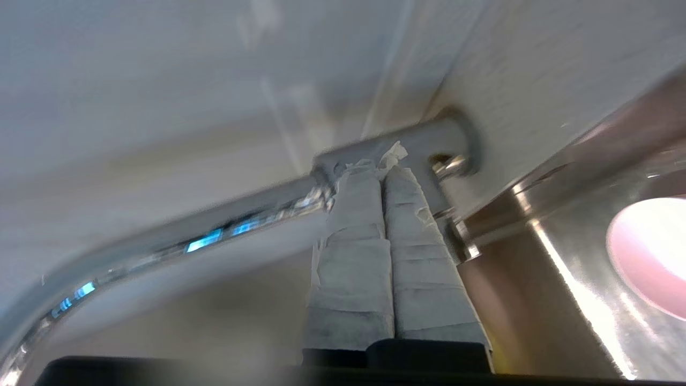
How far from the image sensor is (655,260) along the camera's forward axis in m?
0.333

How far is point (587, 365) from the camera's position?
46.2 cm

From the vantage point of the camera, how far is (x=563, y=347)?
47.0 cm
